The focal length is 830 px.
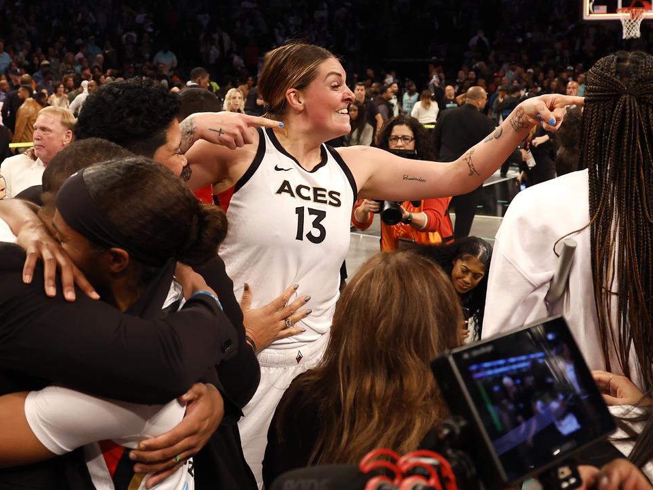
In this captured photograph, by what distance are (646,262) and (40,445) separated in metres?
1.37

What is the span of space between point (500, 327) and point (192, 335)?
891mm

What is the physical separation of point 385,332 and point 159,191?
0.60 metres

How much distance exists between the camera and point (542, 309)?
6.62 feet

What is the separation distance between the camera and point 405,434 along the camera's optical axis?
5.40ft

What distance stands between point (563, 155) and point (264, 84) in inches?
55.1

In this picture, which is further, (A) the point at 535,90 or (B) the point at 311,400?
(A) the point at 535,90

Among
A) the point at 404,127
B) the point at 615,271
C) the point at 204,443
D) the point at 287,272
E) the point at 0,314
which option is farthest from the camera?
the point at 404,127

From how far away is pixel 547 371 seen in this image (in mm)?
1072

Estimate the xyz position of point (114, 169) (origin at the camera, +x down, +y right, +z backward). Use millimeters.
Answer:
(-127, -354, -1379)

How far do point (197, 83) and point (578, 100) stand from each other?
389 inches

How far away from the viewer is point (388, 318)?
5.70ft

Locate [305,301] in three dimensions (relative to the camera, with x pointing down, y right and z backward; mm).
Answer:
(169, -62, -2480)

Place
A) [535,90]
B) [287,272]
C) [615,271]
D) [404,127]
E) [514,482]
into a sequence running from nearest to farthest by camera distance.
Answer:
[514,482] → [615,271] → [287,272] → [404,127] → [535,90]

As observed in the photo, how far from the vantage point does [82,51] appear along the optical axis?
18051 mm

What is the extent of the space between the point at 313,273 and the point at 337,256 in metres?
0.10

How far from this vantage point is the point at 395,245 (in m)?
4.97

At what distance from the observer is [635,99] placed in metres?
1.96

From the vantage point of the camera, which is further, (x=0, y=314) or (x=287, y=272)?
(x=287, y=272)

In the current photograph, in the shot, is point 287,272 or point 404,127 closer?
point 287,272

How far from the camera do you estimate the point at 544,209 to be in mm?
1949

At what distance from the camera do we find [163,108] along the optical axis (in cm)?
211

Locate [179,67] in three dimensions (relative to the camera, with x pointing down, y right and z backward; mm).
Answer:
(-4375, -3610, -20396)
